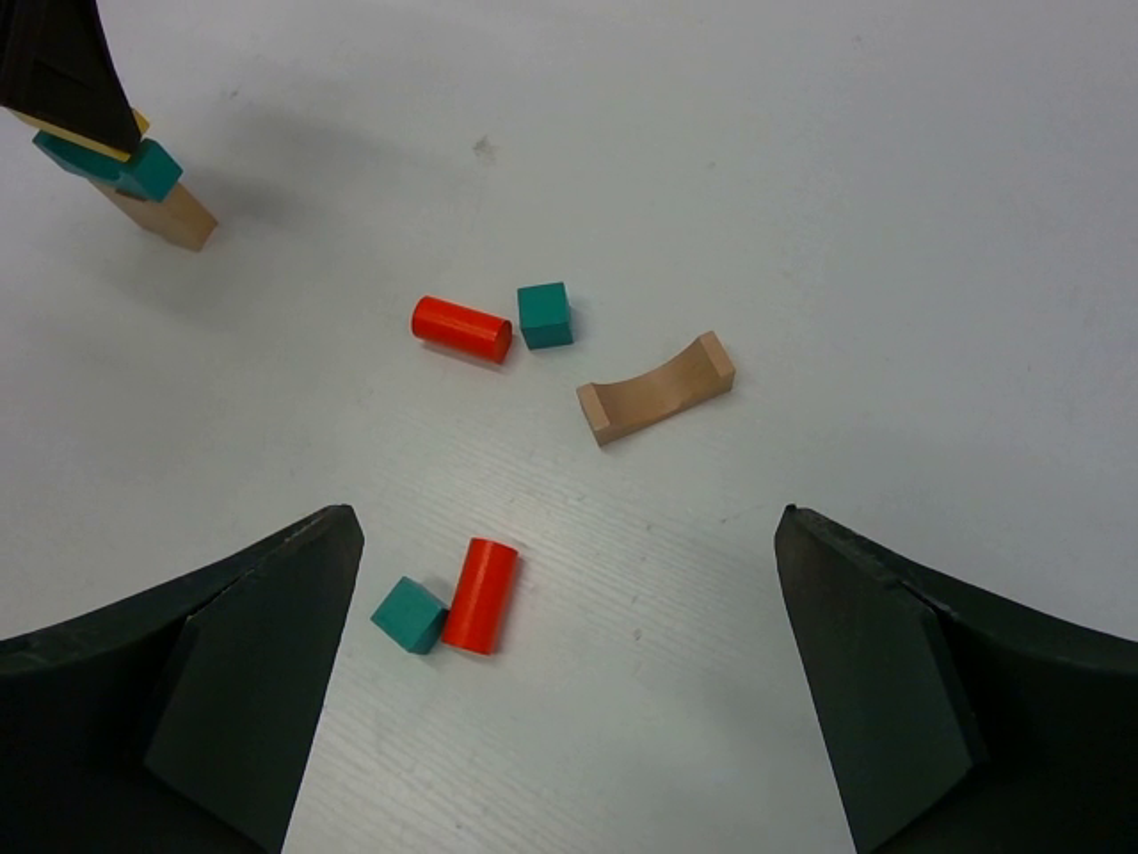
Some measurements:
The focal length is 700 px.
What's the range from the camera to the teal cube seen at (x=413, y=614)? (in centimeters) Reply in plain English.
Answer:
The distance from the camera to the teal cube seen at (x=413, y=614) is 31.5 cm.
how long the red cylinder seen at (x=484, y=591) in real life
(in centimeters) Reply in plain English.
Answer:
The length of the red cylinder seen at (x=484, y=591) is about 4.8 cm.
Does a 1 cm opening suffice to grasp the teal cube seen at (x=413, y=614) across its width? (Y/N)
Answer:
N.
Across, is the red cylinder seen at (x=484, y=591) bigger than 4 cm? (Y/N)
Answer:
N.
